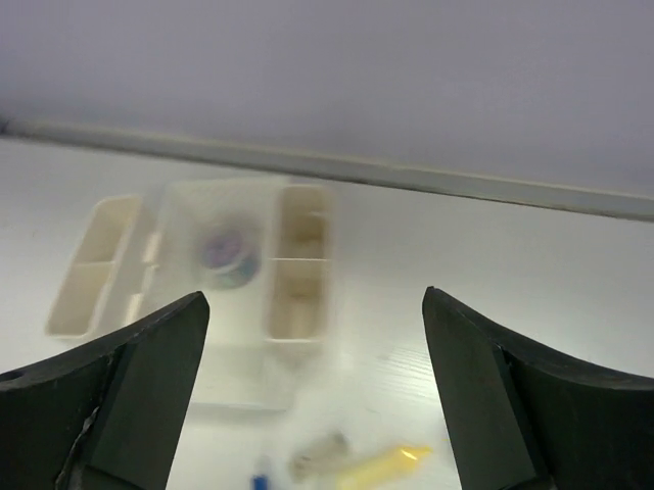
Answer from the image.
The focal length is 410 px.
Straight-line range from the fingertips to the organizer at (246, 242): twenty-eight centimetres.
